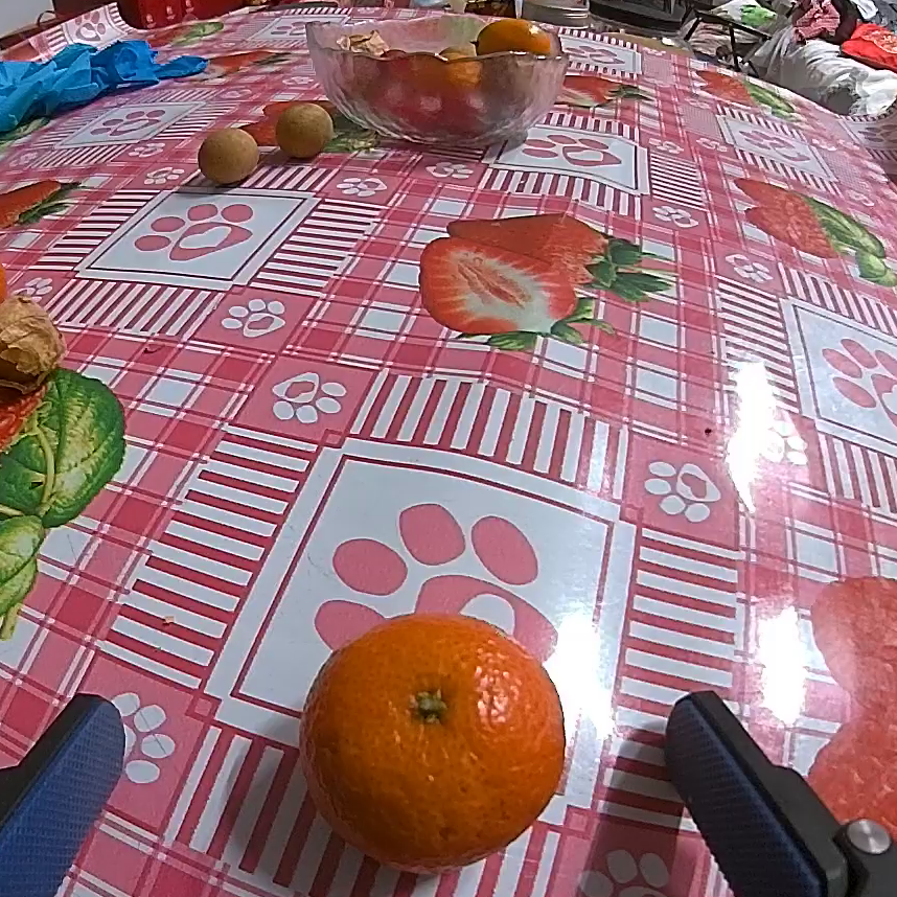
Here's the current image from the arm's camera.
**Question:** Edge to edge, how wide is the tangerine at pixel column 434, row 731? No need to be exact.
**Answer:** 4 centimetres

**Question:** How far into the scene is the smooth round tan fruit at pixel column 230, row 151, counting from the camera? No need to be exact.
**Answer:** 23 centimetres

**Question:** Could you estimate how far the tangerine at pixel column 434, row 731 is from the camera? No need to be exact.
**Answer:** 8 centimetres

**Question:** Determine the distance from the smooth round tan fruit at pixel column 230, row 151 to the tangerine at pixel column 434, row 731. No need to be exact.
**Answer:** 24 centimetres

